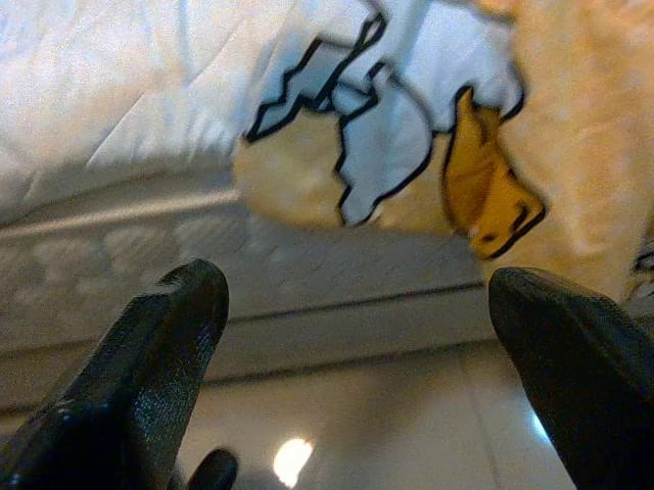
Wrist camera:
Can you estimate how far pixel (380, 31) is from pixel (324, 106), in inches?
Around 2 in, point to point.
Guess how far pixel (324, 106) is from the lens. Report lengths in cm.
I'd say 28 cm.
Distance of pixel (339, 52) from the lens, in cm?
27 cm.
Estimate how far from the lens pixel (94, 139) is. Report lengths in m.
Roughly 0.31 m from the viewpoint.
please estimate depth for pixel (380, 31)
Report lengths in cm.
Close to 26 cm.
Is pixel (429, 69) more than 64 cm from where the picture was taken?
no
